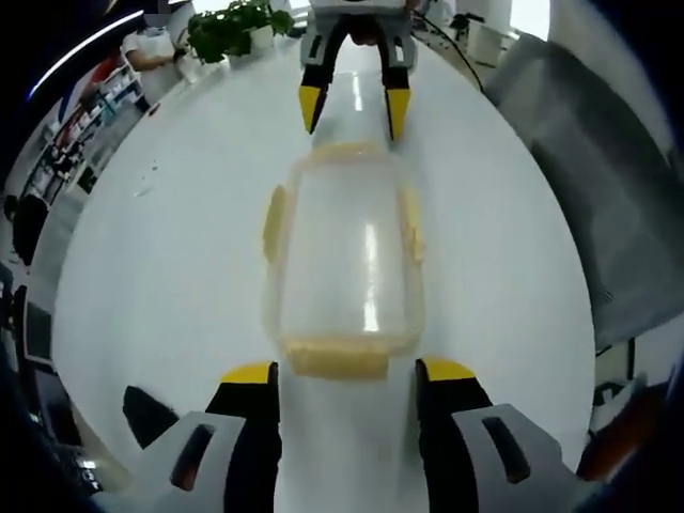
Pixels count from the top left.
The width of the container @ <343, 241> is 4.7 inches.
